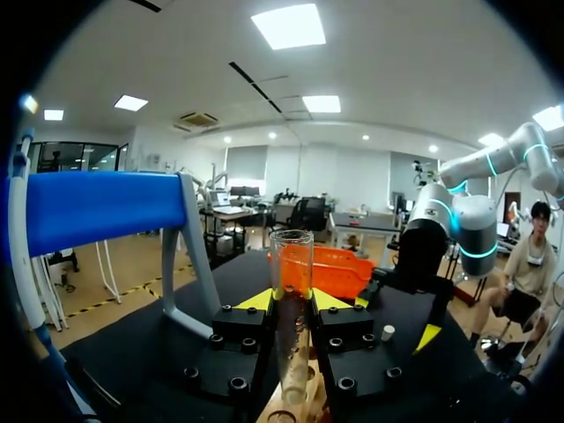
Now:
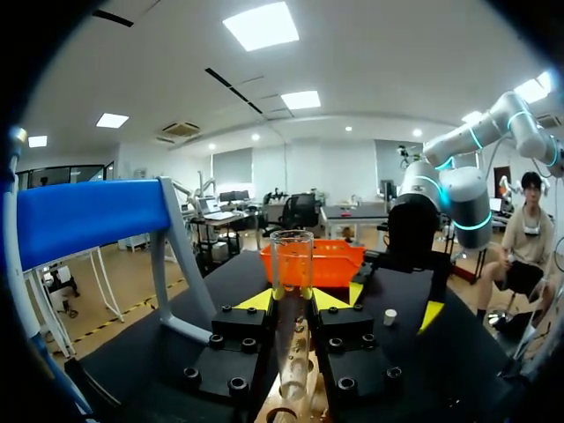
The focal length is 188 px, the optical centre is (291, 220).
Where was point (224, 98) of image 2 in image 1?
[245, 93]
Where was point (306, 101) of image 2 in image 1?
[326, 106]
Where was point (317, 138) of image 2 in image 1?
[334, 143]
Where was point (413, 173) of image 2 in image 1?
[427, 195]
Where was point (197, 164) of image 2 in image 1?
[212, 155]
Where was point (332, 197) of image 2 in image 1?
[342, 204]
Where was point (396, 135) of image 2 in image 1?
[411, 149]
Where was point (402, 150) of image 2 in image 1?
[416, 165]
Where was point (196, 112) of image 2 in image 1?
[216, 104]
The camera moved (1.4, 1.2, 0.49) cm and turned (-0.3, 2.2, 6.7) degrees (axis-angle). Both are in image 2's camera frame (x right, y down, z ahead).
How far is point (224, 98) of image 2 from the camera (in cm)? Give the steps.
Match in image 1: (245, 93)
Lens distortion: too large to triangulate
Depth ≈ 241.8 cm
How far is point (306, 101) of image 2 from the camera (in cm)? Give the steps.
Match in image 1: (326, 106)
Lens distortion: too large to triangulate
Depth ≈ 274.9 cm
